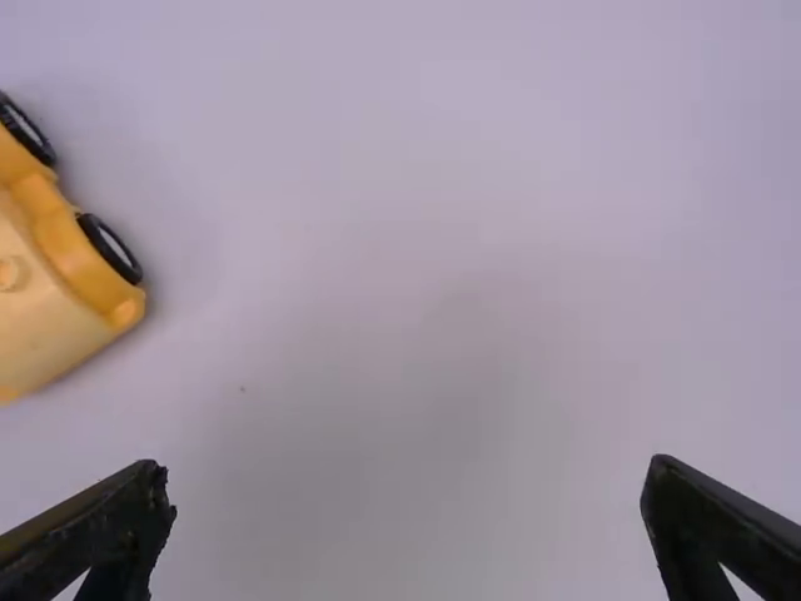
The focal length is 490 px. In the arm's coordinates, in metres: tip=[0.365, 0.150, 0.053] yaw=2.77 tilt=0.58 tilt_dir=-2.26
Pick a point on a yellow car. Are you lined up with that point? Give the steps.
Yellow car: pixel (70, 278)
Where the gripper would land: (357, 423)
Error right in the image ≈ -0.085 m
Error up in the image ≈ 0.047 m
Image right, in the arm's axes = (cos(yaw), sin(yaw)) = (cos(2.77), sin(2.77)) = (-0.932, 0.363)
Image up, in the arm's axes = (-sin(yaw), cos(yaw)) = (-0.363, -0.932)
Move = error right × image right + error up × image up = -0.085 × (-0.932, 0.363) + 0.047 × (-0.363, -0.932) = (0.062, -0.075) m
New position = tip + move = (0.365, 0.150) + (0.062, -0.075) = (0.427, 0.075) m
Length of the move = √(0.062² + (-0.075)²) = 0.097 m
Lined up (within 0.02 m)? 0.097 ≥ 0.02, so no
